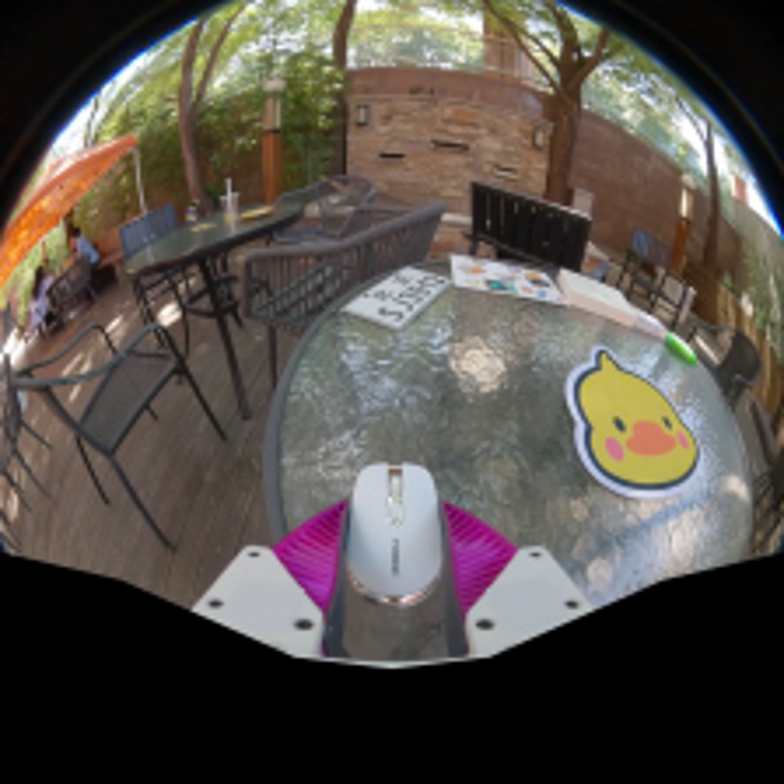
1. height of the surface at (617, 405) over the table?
~0.0cm.
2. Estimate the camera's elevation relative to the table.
~20.2cm.
